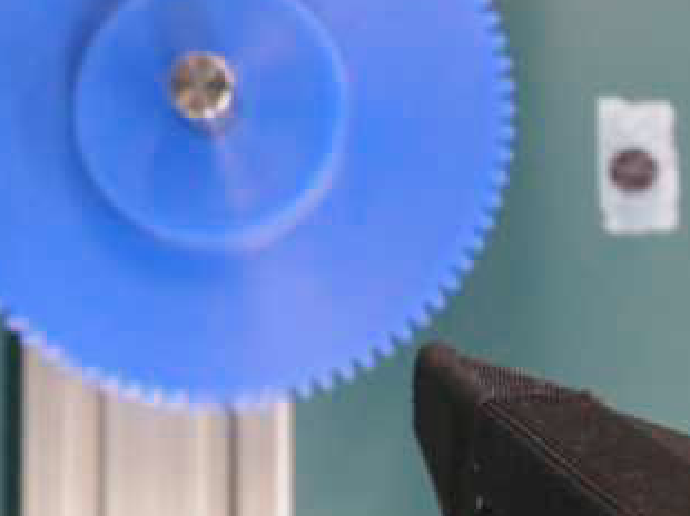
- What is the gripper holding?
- It doesn't appear to be holding anything.
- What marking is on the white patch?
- A dark round spot
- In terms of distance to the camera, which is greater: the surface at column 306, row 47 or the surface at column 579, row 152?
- The surface at column 579, row 152.
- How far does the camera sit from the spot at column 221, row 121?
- 27.8 cm.
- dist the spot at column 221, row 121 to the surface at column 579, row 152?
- 11.0 cm.
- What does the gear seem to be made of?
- It seems to be made of plastic.
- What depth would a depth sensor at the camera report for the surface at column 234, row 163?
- 28.7 cm.
